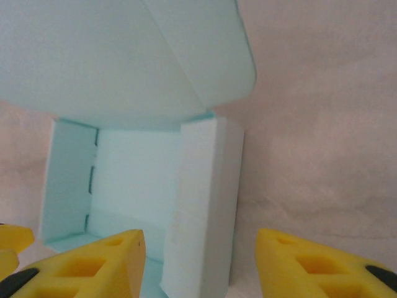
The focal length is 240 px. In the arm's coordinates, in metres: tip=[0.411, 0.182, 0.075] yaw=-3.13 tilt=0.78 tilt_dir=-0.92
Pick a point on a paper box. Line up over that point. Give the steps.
Paper box: at (130, 180)
Going straight down, the gripper lands at: (252, 220)
Gap right in the image ≈ -0.104 m
Gap up in the image ≈ 0.026 m
Image right, in the arm's axes = (cos(yaw), sin(yaw)) = (cos(-3.13), sin(-3.13)) = (-1.000, -0.012)
Image up, in the arm's axes = (-sin(yaw), cos(yaw)) = (0.012, -1.000)
Move = gap right · image right + gap up · image up = -0.104 · (-1.000, -0.012) + 0.026 · (0.012, -1.000) = (0.104, -0.025) m
Goal = tip + move = (0.411, 0.182) + (0.104, -0.025) = (0.515, 0.157) m
Length of the move = √(0.104² + (-0.025)²) = 0.107 m
Lined up before moving (within 0.02 m)? 0.107 ≥ 0.02, so no
